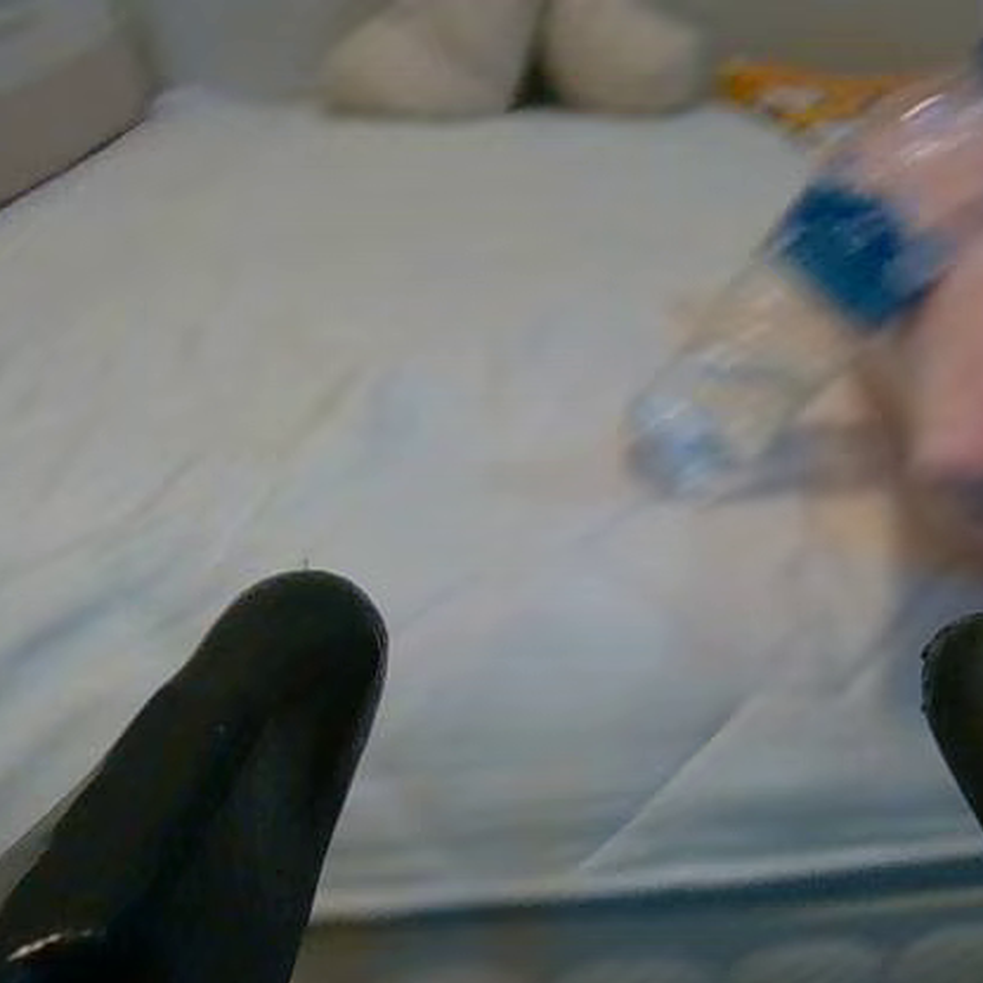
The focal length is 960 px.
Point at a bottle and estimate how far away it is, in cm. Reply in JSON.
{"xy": [913, 183], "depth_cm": 38.4}
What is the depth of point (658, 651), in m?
0.350
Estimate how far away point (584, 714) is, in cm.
33.3
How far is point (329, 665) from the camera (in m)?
0.089
